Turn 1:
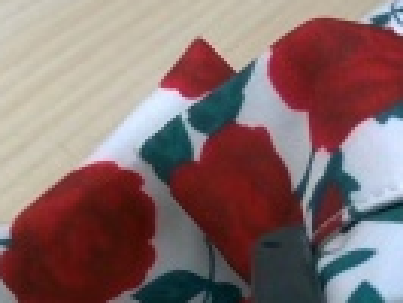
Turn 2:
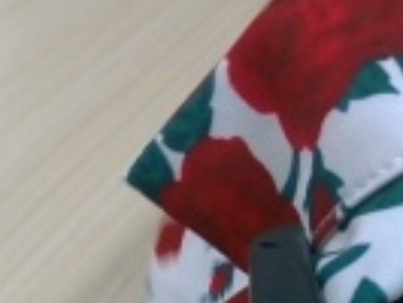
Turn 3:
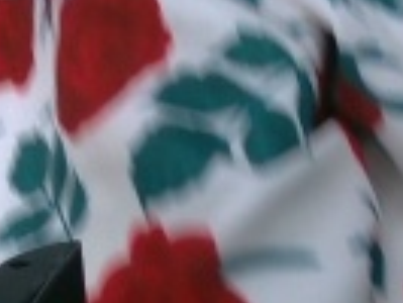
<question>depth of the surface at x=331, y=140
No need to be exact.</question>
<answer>I'd say 10 centimetres.</answer>
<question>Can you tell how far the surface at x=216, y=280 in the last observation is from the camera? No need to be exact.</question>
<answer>It's roughly 9 centimetres from the lens.</answer>
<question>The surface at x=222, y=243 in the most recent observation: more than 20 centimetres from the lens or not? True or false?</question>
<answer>false</answer>
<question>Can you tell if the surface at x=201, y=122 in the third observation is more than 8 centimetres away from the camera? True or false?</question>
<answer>true</answer>
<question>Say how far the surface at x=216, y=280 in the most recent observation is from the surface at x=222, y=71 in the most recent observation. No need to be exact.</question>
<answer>approx 3 centimetres</answer>
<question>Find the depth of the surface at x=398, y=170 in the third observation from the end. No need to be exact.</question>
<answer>That's 10 centimetres.</answer>
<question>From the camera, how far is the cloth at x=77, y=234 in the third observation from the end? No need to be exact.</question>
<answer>Approximately 15 centimetres.</answer>
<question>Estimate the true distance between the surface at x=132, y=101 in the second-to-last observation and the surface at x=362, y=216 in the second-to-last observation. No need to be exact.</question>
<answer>Estimated: 28 centimetres.</answer>
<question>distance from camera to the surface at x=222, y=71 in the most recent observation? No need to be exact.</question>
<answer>10 centimetres.</answer>
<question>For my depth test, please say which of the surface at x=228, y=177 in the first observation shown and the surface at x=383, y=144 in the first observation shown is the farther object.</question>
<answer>The more distant is the surface at x=228, y=177 in the first observation shown.</answer>
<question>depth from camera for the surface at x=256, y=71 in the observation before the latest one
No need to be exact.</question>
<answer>Around 14 centimetres.</answer>
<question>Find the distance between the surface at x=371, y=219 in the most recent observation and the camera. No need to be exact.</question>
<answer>Somewhere near 9 centimetres.</answer>
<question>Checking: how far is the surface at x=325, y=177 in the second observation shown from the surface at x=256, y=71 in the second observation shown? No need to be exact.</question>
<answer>Around 4 centimetres, point to point.</answer>
